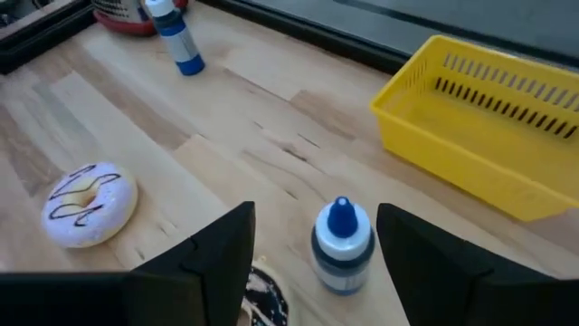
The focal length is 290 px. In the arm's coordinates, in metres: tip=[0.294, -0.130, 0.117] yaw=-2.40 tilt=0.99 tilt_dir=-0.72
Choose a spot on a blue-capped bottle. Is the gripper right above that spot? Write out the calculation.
Blue-capped bottle: pixel (342, 244)
Going straight down, the gripper lands at: (327, 261)
Offset right in the image ≈ 0.008 m
Offset up in the image ≈ 0.002 m
Image right, in the arm's axes = (cos(yaw), sin(yaw)) = (cos(-2.40), sin(-2.40)) = (-0.737, -0.675)
Image up, in the arm's axes = (-sin(yaw), cos(yaw)) = (0.675, -0.737)
Move = offset right × image right + offset up × image up = 0.008 × (-0.737, -0.675) + 0.002 × (0.675, -0.737) = (-0.005, -0.007) m
Goal = tip + move = (0.294, -0.130) + (-0.005, -0.007) = (0.289, -0.137) m
Distance to move = √((-0.005)² + (-0.007)²) = 0.009 m
Lined up (within 0.02 m)? 0.009 < 0.02, so yes
